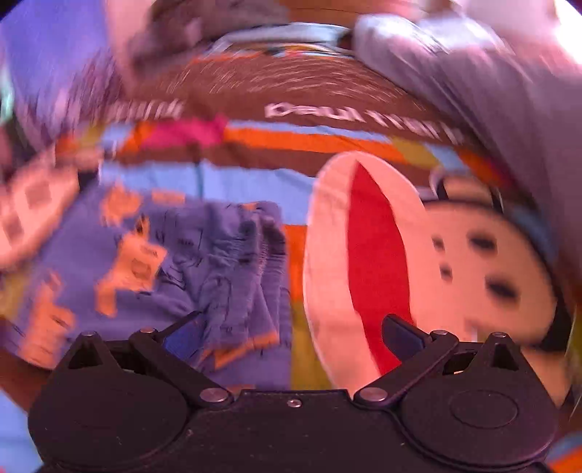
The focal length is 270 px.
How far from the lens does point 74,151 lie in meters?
0.361

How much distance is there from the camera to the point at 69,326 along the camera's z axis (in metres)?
0.145

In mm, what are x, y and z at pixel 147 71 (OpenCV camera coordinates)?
(-829, -1015, 1123)

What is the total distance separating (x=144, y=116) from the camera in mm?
457

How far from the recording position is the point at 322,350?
168mm

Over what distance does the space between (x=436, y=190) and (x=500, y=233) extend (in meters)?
0.102

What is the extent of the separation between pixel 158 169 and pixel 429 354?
36.2cm

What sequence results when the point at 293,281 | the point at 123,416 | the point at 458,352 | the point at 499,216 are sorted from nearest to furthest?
the point at 123,416 → the point at 458,352 → the point at 293,281 → the point at 499,216

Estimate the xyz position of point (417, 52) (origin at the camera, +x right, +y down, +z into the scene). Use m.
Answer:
(0.370, -0.594, 0.592)

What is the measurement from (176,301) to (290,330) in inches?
3.05

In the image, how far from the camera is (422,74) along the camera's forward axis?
1.835 ft

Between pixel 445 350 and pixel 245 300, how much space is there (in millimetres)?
112

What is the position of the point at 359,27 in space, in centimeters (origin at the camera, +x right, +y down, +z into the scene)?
(33.8, -116.1, 102.7)

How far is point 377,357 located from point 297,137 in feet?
1.081

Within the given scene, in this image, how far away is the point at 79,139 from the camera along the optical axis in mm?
392

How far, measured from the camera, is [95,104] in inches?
30.62

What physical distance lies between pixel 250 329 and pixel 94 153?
0.441 meters

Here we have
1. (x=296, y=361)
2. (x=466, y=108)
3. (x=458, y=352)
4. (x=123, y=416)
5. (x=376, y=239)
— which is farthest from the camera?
(x=466, y=108)

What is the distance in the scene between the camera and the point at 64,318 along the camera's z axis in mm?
145

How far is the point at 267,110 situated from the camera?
465mm

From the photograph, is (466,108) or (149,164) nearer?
(149,164)

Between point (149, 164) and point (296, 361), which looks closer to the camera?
point (296, 361)

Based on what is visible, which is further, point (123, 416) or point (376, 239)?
point (376, 239)
